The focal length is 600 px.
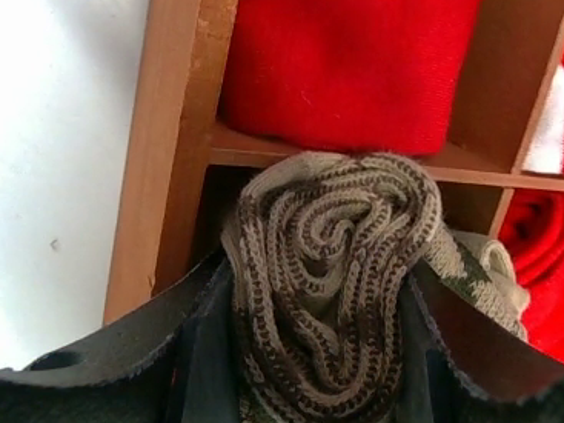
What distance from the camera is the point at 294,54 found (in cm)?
12.6

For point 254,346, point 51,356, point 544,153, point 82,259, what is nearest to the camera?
point 51,356

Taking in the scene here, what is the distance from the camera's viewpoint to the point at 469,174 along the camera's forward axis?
0.15 meters

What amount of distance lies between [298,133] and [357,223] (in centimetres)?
2.3

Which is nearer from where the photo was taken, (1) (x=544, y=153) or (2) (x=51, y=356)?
(2) (x=51, y=356)

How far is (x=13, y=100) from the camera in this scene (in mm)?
150

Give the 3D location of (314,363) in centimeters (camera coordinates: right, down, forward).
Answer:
(0.7, 3.0, 12.0)

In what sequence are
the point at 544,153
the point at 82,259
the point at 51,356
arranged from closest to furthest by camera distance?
1. the point at 51,356
2. the point at 544,153
3. the point at 82,259

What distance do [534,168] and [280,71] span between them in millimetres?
73

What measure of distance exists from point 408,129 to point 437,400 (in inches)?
3.30

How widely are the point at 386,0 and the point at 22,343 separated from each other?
0.14m

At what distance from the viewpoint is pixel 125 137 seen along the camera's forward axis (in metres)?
0.16

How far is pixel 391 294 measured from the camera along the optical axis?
0.397 feet

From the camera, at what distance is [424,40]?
5.22 inches

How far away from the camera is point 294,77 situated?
12.7 centimetres

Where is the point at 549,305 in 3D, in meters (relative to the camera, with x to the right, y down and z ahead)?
(0.081, 0.029, 0.177)

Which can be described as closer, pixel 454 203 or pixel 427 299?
pixel 427 299

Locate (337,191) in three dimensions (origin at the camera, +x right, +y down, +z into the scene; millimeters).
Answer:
(12, -4, 127)

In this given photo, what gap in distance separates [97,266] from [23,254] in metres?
0.02

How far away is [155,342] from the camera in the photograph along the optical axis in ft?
0.28

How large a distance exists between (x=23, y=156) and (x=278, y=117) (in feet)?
0.23

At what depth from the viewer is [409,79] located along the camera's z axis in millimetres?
133

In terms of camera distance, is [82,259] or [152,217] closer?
[152,217]
